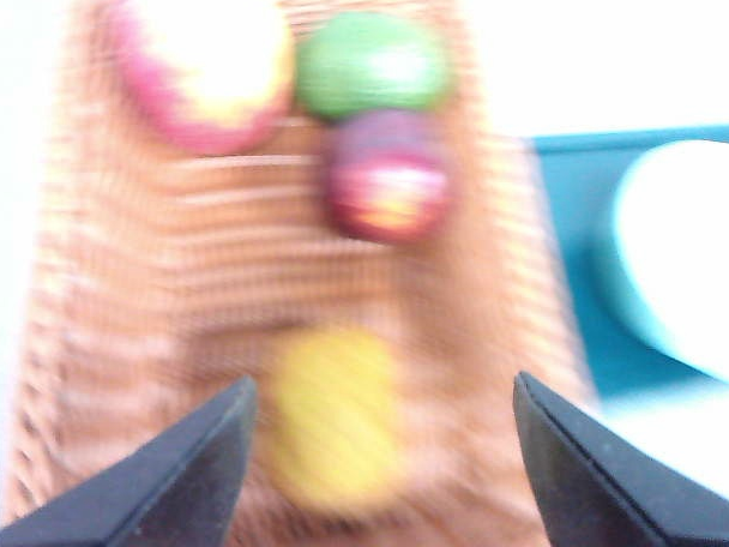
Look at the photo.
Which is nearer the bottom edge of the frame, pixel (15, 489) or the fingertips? Pixel (15, 489) is closer to the bottom edge than the fingertips.
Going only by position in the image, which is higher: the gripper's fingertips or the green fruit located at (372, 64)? In the image, the green fruit located at (372, 64) appears higher than the gripper's fingertips.
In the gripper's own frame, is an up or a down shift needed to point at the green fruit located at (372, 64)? Move up.
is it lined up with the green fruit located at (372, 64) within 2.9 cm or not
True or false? false
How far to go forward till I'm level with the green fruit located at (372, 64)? That'd be 17.0 cm.
